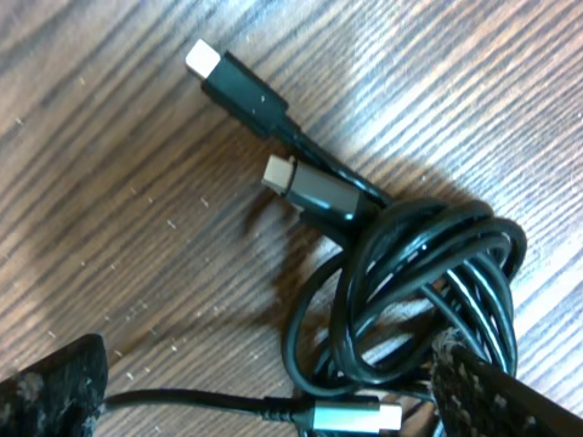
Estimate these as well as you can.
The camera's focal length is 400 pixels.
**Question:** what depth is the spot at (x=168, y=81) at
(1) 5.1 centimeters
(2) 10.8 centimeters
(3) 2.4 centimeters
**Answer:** (2)

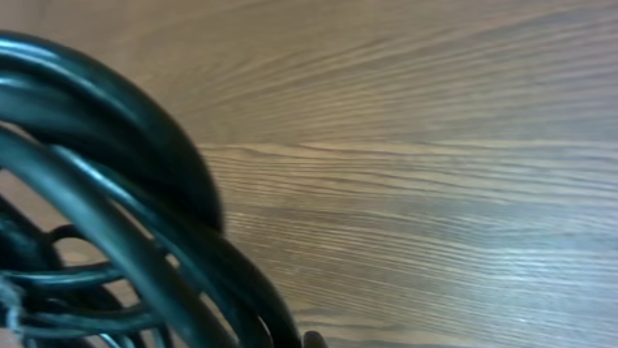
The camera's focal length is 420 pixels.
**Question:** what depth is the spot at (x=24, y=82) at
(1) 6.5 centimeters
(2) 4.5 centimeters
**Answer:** (1)

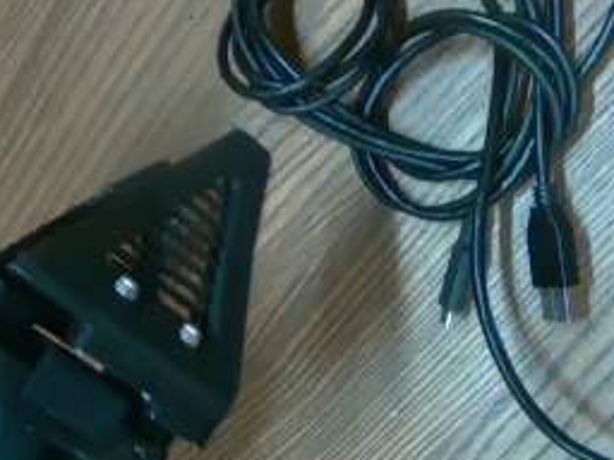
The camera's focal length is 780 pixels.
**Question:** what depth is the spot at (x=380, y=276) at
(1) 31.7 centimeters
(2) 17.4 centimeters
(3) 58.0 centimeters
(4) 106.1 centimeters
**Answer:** (1)

